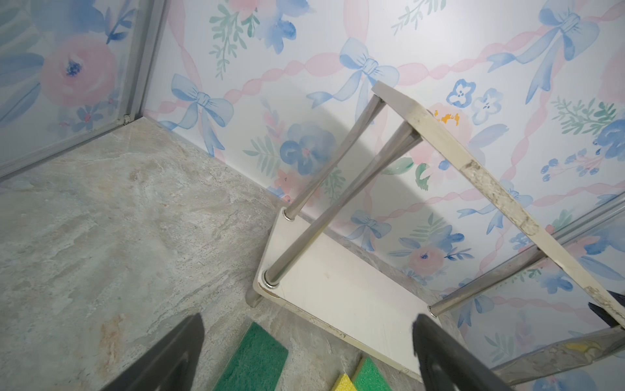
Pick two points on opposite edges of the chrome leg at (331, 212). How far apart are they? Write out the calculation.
Real size ≈ 26.6 cm
Edges: (264, 280), (413, 129)
Size in pixels = √((413 - 264)² + (280 - 129)²) = 212 px
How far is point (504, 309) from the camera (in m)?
0.745
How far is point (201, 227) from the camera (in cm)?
39.8
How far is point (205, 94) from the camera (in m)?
0.511
